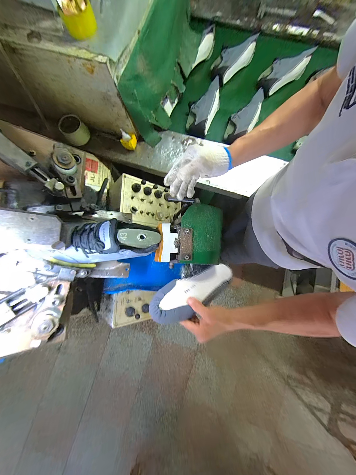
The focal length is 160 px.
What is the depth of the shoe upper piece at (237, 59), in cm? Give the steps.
Endpoints: (210, 74), (259, 34)
Physical size ≈ 34.0 cm
Size in the image = sqrt((259 - 210)^2 + (74 - 34)^2) = 63 px
Distance = focal length * physical size / size in the image = 160 * 34.0 / 63 = 86.3 cm
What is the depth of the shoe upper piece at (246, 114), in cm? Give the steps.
Endpoints: (223, 137), (263, 99)
Physical size ≈ 28.7 cm
Size in the image = sqrt((263 - 223)^2 + (137 - 99)^2) = 55 px
Distance = focal length * physical size / size in the image = 160 * 28.7 / 55 = 83.5 cm
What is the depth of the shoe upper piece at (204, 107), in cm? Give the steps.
Endpoints: (218, 77), (189, 135)
Physical size ≈ 34.6 cm
Size in the image = sqrt((218 - 189)^2 + (135 - 77)^2) = 65 px
Distance = focal length * physical size / size in the image = 160 * 34.6 / 65 = 85.2 cm
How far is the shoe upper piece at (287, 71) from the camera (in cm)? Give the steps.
Endpoints: (256, 84), (317, 47)
Physical size ≈ 37.9 cm
Size in the image = sqrt((317 - 256)^2 + (84 - 47)^2) = 71 px
Distance = focal length * physical size / size in the image = 160 * 37.9 / 71 = 85.4 cm
